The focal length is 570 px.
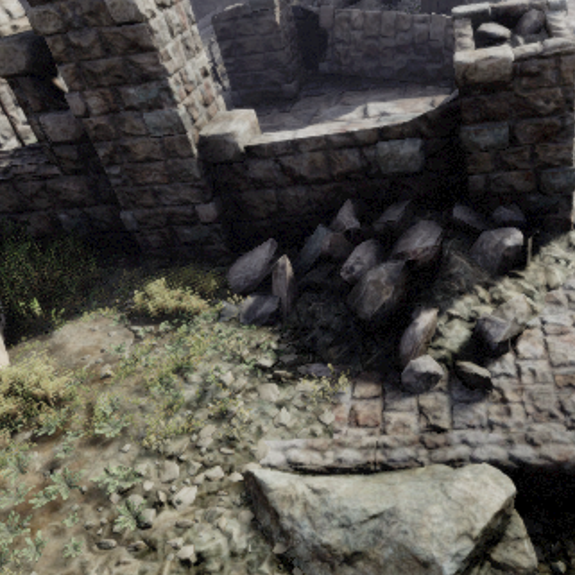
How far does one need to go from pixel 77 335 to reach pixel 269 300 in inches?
89.8

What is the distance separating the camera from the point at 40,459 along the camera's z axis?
569 cm

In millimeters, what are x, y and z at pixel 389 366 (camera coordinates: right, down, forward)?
(1104, 819, 5976)

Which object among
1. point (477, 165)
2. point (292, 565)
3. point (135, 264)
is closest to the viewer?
point (292, 565)

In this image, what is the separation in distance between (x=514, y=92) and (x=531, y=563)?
4.78 meters

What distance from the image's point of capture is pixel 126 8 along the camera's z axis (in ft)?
21.3

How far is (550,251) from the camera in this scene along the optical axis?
21.9ft

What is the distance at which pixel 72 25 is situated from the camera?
6.84m

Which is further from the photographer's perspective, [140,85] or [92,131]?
[92,131]

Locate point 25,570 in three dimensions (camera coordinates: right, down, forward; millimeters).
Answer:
(-1912, 2116, 4805)

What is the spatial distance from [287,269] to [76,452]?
2.84m

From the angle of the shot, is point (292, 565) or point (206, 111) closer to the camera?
point (292, 565)

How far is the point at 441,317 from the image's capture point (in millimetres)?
6043

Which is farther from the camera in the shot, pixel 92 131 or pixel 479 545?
pixel 92 131

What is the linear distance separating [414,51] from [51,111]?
693 centimetres

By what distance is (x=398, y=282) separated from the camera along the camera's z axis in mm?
6091

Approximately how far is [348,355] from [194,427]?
66.8 inches

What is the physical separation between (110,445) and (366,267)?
3141 mm

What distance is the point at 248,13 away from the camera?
11.0 metres

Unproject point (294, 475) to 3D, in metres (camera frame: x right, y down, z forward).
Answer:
(0.10, 1.56, 4.92)

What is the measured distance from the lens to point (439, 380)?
566 centimetres

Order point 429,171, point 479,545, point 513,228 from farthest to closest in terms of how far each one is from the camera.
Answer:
1. point 429,171
2. point 513,228
3. point 479,545

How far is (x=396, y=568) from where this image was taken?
4107mm
